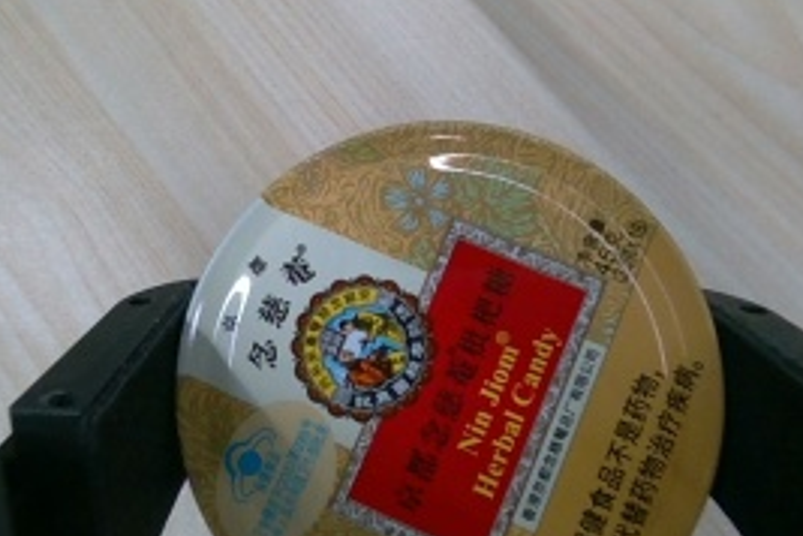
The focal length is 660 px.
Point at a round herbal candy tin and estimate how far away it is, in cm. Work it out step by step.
Position in the image: (452, 389)
Edges: (181, 376), (720, 376)
Span in pixels = 720 − 181 = 539 px
Real span ≈ 5.8 cm
Depth = focal length × real span / span in pixels = 660 × 5.8 / 539 = 7.1 cm
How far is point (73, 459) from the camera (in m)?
0.063
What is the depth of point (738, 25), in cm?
15.4
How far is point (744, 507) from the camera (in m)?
0.078
